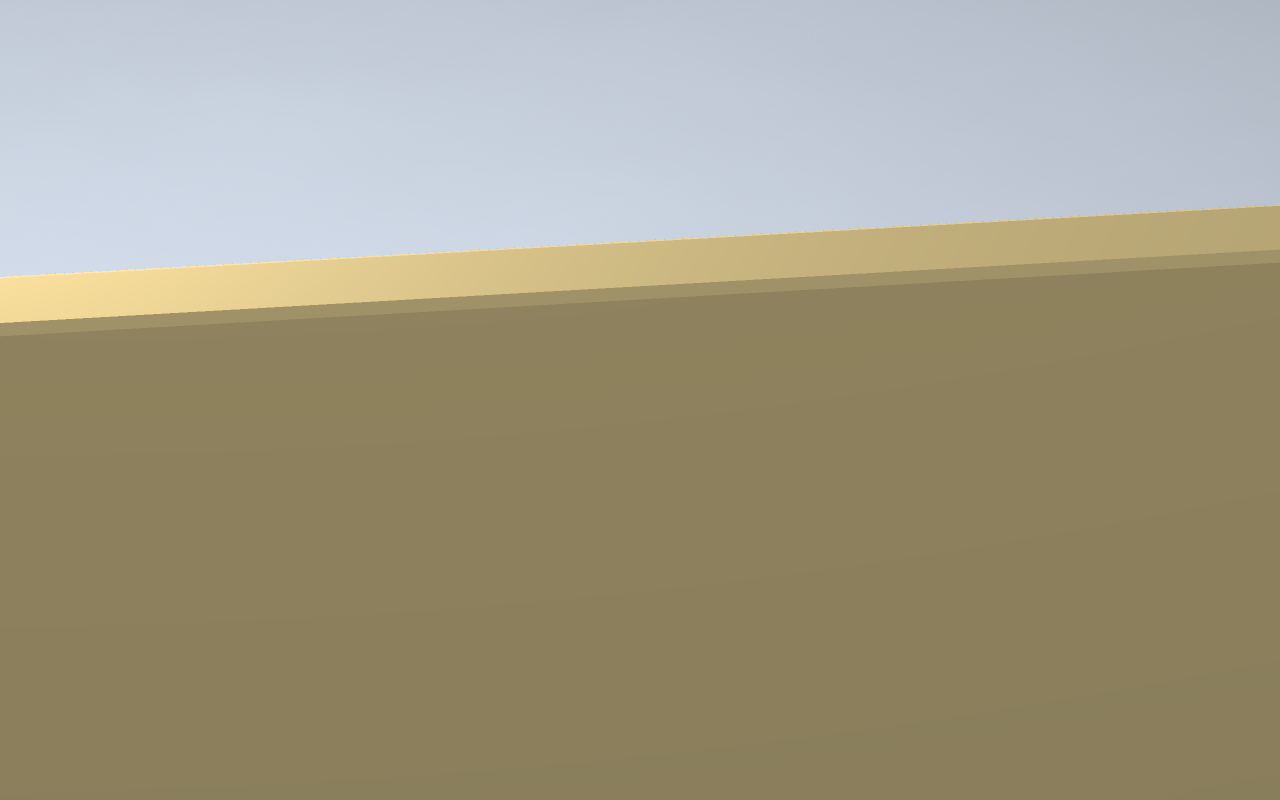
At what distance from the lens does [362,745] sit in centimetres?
51.0

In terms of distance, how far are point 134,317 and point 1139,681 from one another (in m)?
0.14

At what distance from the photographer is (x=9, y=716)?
49.8 centimetres

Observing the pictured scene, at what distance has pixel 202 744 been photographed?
0.51 metres

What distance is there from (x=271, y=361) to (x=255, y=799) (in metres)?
0.09

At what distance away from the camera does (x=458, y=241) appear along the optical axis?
941 millimetres

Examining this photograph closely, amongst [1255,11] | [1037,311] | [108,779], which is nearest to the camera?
[1037,311]

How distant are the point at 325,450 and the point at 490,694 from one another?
2.16 inches

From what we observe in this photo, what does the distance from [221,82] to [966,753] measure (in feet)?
1.77

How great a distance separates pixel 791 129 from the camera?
0.99 meters

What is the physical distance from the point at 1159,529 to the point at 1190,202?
1.551 ft

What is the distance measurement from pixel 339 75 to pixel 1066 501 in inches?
22.48

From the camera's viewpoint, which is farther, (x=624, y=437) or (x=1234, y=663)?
(x=1234, y=663)

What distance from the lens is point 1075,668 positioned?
51.0cm

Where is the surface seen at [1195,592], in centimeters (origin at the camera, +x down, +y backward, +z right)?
(2.3, -49.9, 6.6)

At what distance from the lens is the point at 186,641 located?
488mm

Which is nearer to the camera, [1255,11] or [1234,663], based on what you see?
[1234,663]

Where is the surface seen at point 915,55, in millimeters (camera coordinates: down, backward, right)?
(-85, -1034, 68)

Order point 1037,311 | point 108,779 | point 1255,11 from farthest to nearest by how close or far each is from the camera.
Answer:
point 1255,11, point 108,779, point 1037,311

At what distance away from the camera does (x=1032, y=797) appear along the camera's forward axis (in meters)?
0.53

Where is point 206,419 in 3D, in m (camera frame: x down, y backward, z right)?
(0.002, -0.454, -0.047)

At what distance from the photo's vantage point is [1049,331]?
1.490 feet

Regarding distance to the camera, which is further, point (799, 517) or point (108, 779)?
point (108, 779)
